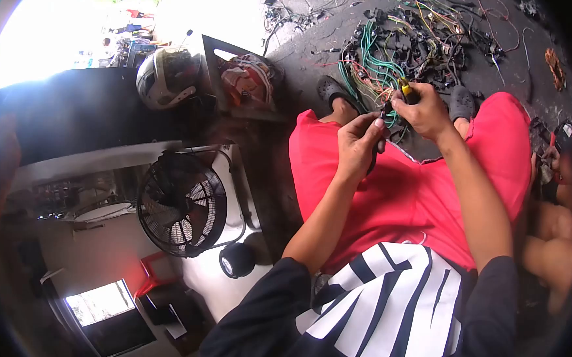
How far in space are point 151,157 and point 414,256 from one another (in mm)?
1206

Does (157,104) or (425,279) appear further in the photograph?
(157,104)

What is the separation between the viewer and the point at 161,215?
0.853m

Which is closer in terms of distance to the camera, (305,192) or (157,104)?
(305,192)

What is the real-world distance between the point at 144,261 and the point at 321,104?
9.540ft

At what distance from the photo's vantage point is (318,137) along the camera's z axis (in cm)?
43.7

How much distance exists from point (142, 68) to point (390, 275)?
0.952 metres

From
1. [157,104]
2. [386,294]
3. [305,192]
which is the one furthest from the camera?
[157,104]

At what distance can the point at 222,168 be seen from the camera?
4.013 feet

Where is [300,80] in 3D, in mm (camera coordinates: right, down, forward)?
(76, -496, 935)

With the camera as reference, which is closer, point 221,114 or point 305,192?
point 305,192

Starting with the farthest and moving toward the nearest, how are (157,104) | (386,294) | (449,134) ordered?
1. (157,104)
2. (386,294)
3. (449,134)

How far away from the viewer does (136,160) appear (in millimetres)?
918

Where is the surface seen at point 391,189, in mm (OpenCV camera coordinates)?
(201, 22, 346)

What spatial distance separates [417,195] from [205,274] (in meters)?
1.987

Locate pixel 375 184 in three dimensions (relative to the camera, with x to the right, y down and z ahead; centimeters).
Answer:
(17.7, 1.2, 37.1)

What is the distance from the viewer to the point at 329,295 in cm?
32.1

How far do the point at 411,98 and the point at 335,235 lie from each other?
265mm

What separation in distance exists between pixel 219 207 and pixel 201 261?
0.956 metres

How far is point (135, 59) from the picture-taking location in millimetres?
2828

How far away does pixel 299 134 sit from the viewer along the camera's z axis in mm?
456

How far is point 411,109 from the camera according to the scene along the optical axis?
0.744 ft

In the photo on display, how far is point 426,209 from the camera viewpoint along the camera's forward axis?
0.924 ft
